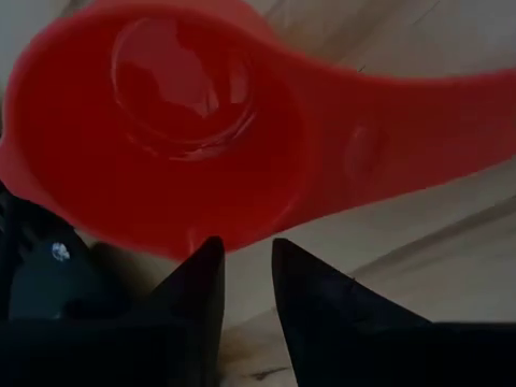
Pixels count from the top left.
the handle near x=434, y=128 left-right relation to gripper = Right
